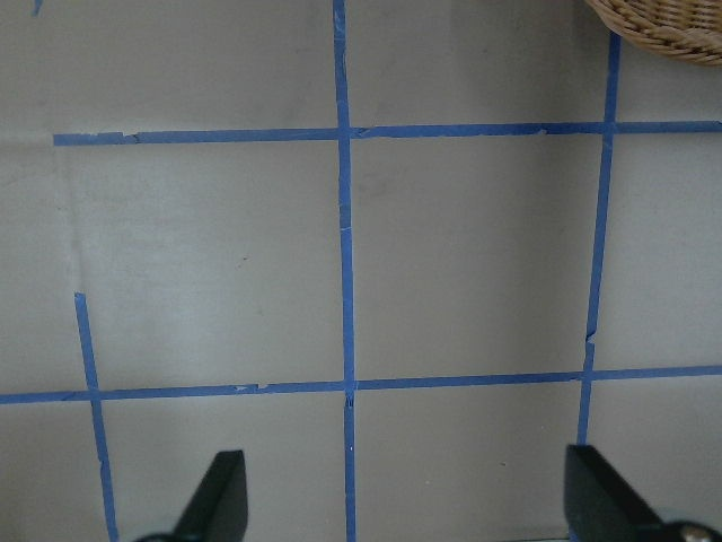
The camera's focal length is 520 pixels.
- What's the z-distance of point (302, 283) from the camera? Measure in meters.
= 0.484
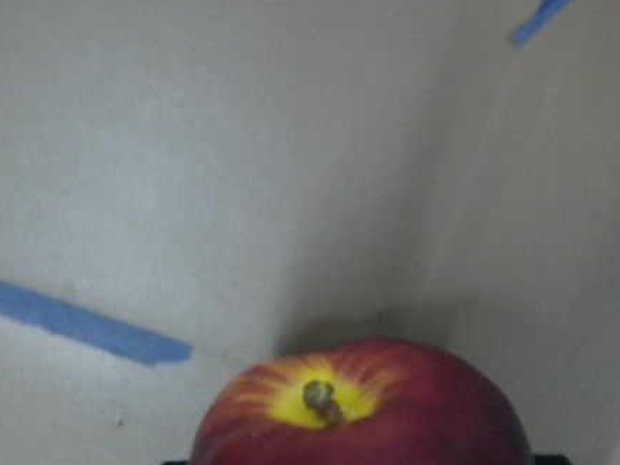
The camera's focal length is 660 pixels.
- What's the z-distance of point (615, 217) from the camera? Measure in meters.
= 0.153
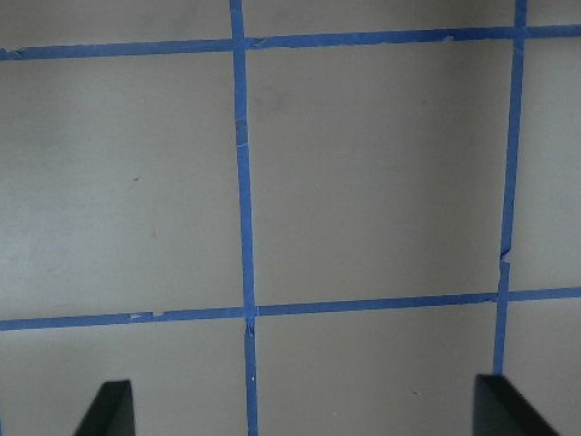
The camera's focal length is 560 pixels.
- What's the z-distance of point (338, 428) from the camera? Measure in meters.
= 0.560
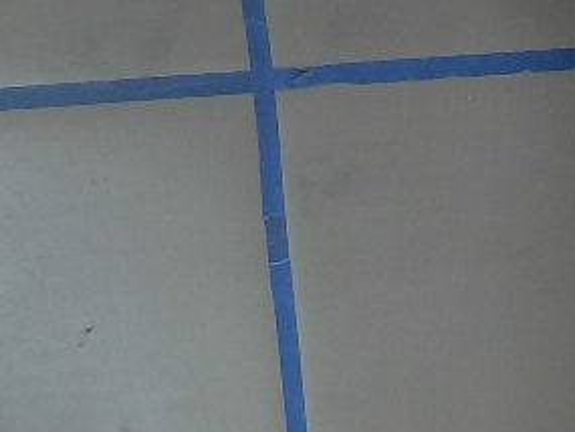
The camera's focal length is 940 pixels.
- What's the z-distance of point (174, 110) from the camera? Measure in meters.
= 0.442
